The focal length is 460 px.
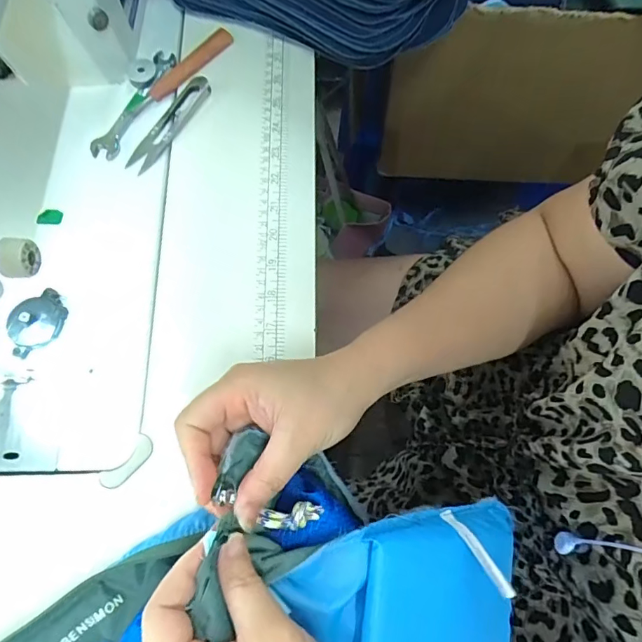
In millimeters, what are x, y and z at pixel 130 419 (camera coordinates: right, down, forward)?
(-132, 68, 321)

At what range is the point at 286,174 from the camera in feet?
1.27

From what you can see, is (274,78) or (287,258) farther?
(274,78)

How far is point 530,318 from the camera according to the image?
1.091 feet

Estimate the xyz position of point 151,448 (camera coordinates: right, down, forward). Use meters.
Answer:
(-0.114, 0.086, 0.313)

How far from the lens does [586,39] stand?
0.44m

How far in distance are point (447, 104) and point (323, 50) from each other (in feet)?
0.54

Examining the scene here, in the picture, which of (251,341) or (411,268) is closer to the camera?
(251,341)

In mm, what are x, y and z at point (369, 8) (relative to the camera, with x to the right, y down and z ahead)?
(40, -262, 388)

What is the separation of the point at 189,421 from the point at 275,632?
0.10m

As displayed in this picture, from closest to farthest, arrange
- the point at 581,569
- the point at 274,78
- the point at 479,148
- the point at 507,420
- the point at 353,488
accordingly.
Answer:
the point at 581,569 < the point at 507,420 < the point at 274,78 < the point at 353,488 < the point at 479,148

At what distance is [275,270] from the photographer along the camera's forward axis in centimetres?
35.5

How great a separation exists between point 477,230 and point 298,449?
69.0 cm

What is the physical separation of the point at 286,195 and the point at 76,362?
0.20 metres

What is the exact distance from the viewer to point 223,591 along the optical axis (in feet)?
0.71

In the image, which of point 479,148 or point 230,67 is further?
point 479,148

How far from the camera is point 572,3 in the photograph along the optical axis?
74.8 cm

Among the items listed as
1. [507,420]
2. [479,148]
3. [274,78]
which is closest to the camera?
[507,420]

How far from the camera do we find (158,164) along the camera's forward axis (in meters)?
0.39

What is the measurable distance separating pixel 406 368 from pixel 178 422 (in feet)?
0.46

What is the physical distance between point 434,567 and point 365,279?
0.32 metres

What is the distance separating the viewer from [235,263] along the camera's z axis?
0.36 meters

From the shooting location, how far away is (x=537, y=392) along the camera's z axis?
354mm
